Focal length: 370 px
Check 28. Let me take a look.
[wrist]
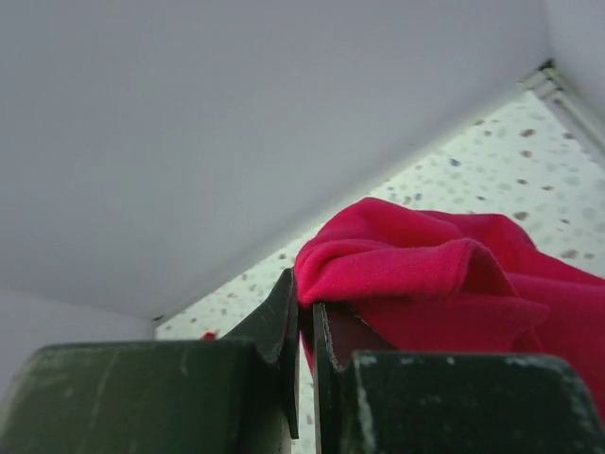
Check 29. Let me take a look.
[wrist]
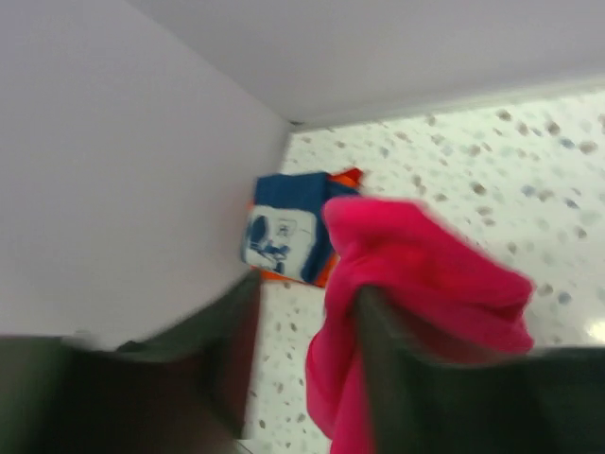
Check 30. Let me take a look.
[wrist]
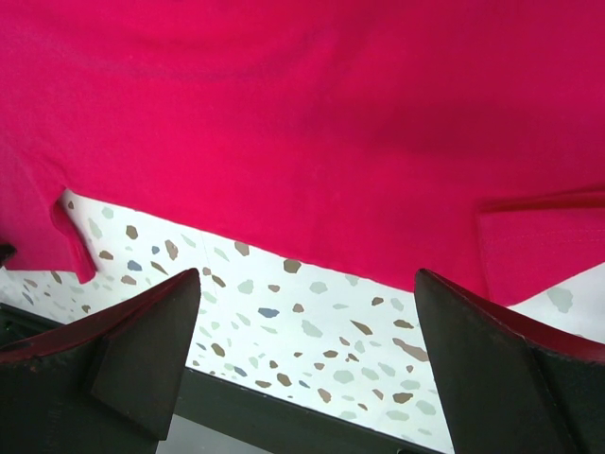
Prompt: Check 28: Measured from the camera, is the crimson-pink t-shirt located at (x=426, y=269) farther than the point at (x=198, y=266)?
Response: No

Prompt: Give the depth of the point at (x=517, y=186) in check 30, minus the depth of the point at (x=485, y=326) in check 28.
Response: 4.6 cm

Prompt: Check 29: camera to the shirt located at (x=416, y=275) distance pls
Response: 14.3 cm

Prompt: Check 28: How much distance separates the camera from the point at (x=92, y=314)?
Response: 101.7 cm

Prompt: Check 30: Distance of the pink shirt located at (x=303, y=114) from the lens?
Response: 19.8 cm

